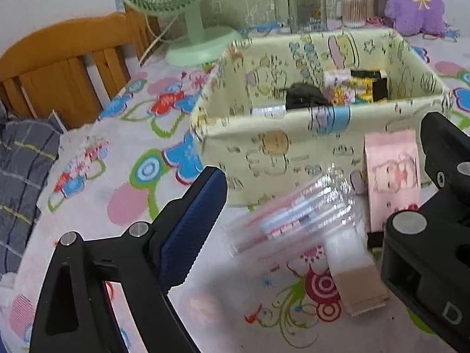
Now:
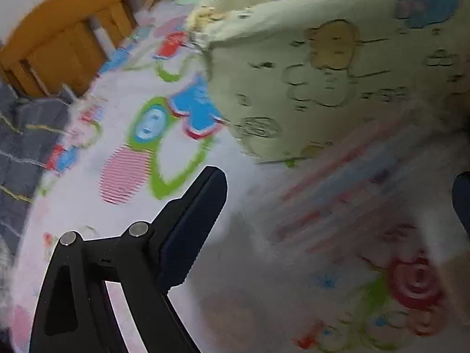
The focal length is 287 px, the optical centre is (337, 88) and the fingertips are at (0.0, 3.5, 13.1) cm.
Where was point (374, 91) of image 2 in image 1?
[301, 167]
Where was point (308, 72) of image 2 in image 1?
[260, 155]
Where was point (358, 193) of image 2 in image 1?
[290, 227]
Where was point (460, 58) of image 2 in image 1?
[356, 150]
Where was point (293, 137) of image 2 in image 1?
[251, 191]
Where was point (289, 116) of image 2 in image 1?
[248, 179]
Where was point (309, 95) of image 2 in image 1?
[261, 168]
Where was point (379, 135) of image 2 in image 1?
[304, 194]
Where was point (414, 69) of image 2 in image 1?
[326, 156]
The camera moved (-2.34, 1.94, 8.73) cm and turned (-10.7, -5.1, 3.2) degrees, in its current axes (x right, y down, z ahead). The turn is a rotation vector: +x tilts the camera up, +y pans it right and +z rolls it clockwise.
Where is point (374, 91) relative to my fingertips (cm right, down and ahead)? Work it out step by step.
Match in image 1: (301, 167)
Lens distortion: small
With the camera's turn undone = (301, 167) rotated by (10.7, 5.1, -3.2) degrees = (330, 112)
Shift in x = 330 - 374 = -44 px
Pixels from centre = 330 - 337 = -7 px
Depth = (focal length * move right - pixels from centre * move ahead) / shift = (287 * (-2.34) - (-7) * 8.73) / (-44) = (-671.58 - (-61.11)) / (-44) = -610.47 / (-44) = 13.9 cm
Right of the camera = (x - centre x) * depth / focal length = (374 - 337) * 13.9 / 287 = 1.8 cm
Down from the camera = (y - centre y) * depth / focal length = (91 - 88) * 13.9 / 287 = 0.1 cm
Offset = (right, down, depth) - fingertips = (1.8, 0.1, 13.9) - (0.0, 3.5, 13.1) = (1.8, -3.4, 0.8) cm
Between the fingers? no
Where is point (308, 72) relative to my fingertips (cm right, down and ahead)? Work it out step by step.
Match in image 1: (260, 155)
Lens distortion: too large to triangulate
Depth by eye: about 12.0 cm
Right of the camera = (x - centre x) * depth / focal length = (308 - 337) * 12.0 / 287 = -1.2 cm
Down from the camera = (y - centre y) * depth / focal length = (72 - 88) * 12.0 / 287 = -0.7 cm
Offset = (right, down, depth) - fingertips = (-1.2, -0.7, 12.0) - (0.0, 3.5, 13.1) = (-1.2, -4.2, -1.1) cm
Between the fingers? no
